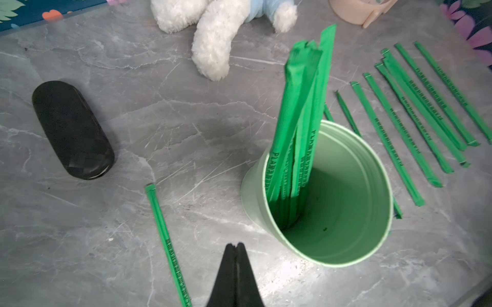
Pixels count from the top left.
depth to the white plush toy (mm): 266
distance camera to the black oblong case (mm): 244
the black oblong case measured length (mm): 167
